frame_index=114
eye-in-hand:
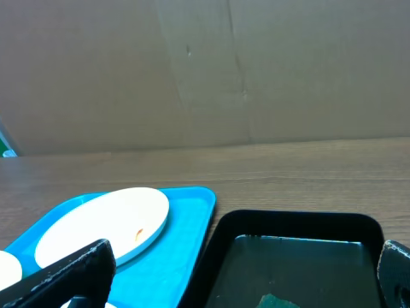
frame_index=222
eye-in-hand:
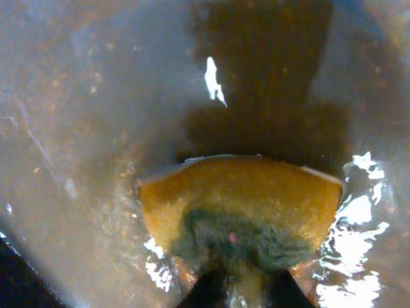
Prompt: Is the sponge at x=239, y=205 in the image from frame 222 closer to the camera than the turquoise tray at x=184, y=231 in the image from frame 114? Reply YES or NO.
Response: YES

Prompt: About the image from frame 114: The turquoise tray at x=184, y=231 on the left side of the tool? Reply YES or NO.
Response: YES

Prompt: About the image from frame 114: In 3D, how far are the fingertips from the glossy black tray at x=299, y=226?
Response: 268 millimetres

